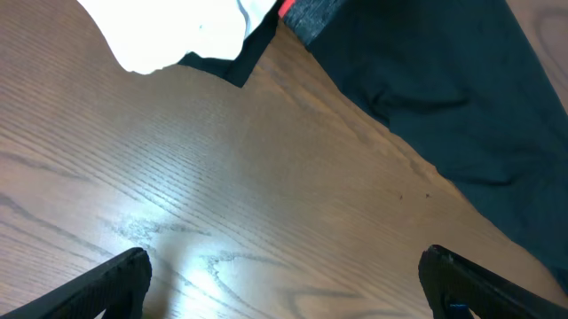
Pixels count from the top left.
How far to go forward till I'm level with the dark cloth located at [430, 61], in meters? 0.291 meters
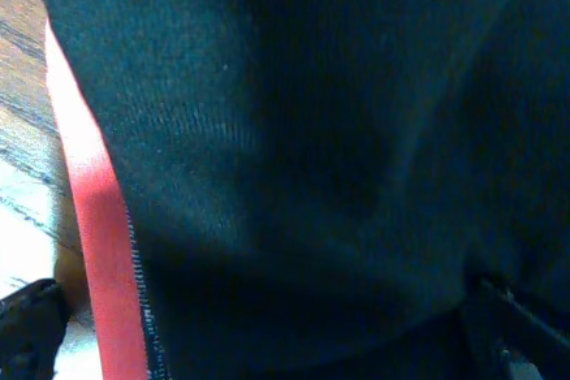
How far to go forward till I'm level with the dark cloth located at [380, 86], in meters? 0.018 meters
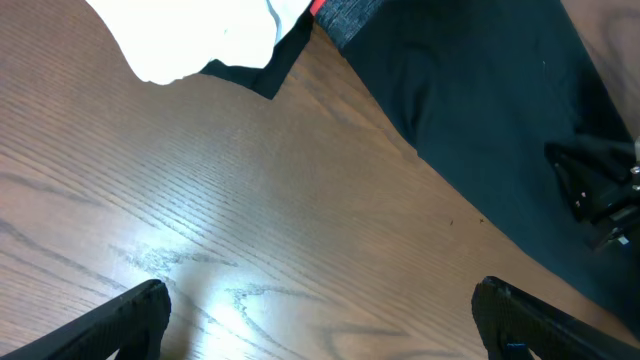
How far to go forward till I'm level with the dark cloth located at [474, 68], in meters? 0.292 meters
